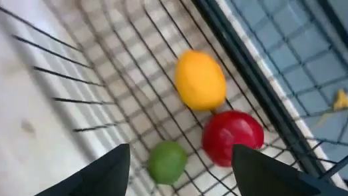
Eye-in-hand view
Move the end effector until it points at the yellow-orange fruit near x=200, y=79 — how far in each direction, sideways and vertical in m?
Right 0.028 m / up 0.011 m.
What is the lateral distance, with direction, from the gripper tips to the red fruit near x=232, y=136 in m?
Right 0.061 m.
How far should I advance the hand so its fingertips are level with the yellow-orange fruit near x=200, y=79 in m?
0.145 m.
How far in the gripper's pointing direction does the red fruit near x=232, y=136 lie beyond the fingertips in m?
0.113 m.
